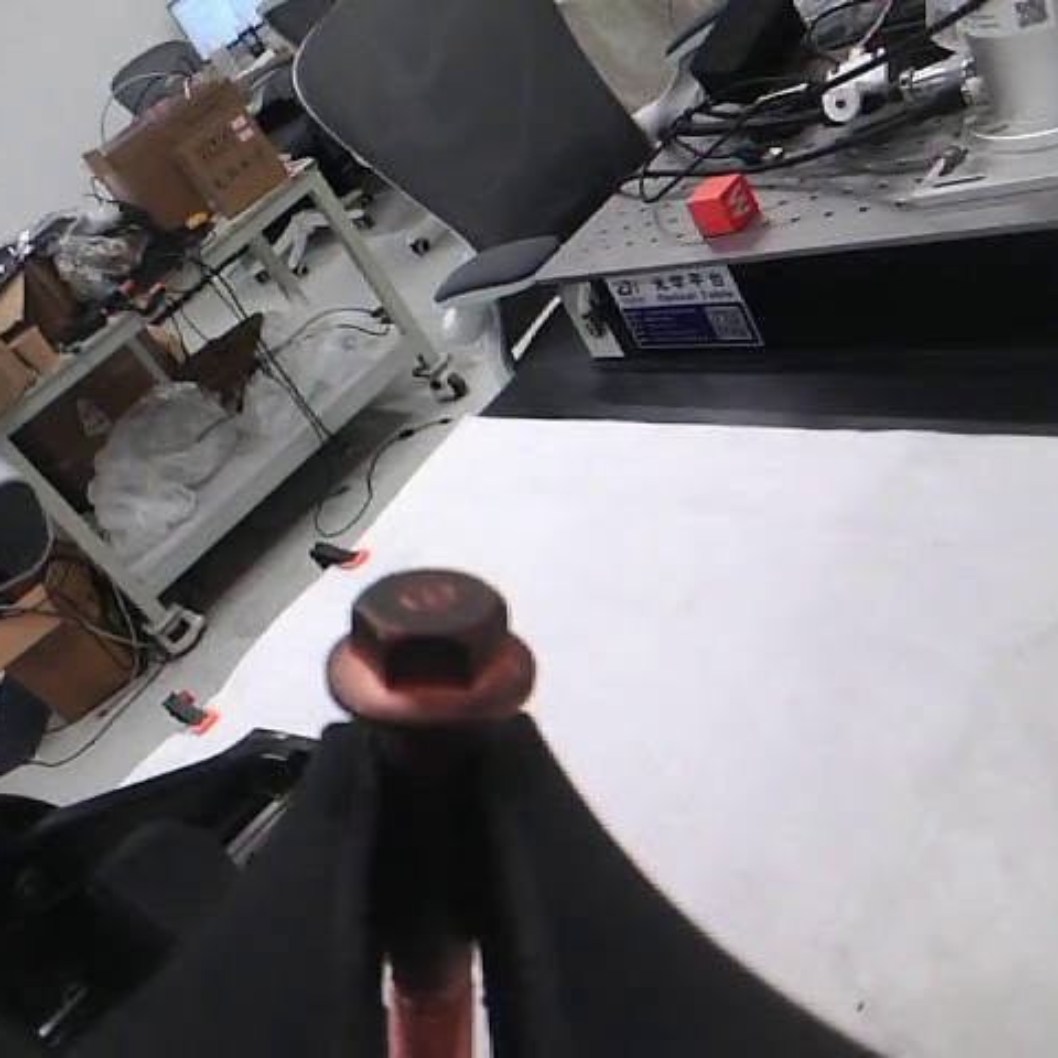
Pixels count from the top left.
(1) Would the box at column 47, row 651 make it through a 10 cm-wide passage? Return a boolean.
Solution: False
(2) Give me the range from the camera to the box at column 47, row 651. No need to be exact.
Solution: I'd estimate 238 cm.
